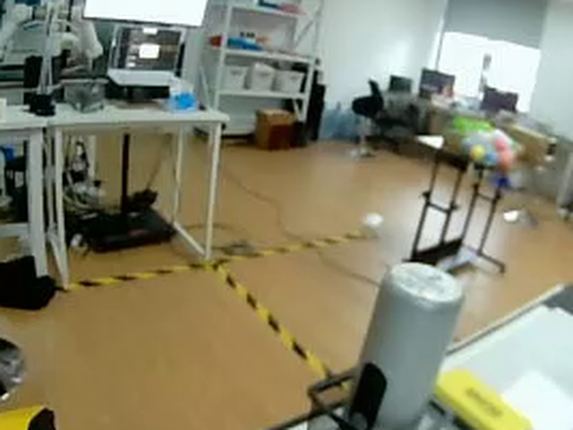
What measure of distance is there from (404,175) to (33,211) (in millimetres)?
3752

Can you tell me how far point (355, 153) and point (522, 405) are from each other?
4842 millimetres

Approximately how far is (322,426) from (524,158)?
254.9 cm

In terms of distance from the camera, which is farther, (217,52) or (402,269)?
(217,52)

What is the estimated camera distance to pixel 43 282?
1.72 metres

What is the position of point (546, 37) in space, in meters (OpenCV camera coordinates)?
(2.861, -2.012, 4.213)

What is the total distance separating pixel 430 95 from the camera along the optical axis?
17.956 feet

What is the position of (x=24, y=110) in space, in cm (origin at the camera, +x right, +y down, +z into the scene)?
(-107.9, -42.3, 161.0)

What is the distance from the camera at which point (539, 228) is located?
11.982ft

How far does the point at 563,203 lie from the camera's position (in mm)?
4363

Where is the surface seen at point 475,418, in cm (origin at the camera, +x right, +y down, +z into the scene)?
(17.3, 19.1, 36.8)

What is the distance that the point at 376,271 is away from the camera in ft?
8.00

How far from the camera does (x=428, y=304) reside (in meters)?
0.23

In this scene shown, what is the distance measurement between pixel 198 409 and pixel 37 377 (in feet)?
1.88

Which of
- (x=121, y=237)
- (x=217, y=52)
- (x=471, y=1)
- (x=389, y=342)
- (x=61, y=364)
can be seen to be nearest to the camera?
(x=389, y=342)

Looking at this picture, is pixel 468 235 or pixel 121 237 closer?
pixel 121 237

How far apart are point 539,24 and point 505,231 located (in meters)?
2.66

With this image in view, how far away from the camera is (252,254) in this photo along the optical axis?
2421 millimetres

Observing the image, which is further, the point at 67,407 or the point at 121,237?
the point at 121,237

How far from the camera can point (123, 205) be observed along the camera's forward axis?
245.2 cm

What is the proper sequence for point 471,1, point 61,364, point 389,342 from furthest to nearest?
point 471,1
point 61,364
point 389,342

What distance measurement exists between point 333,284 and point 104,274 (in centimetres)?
112.3

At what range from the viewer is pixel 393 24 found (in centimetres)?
548.9
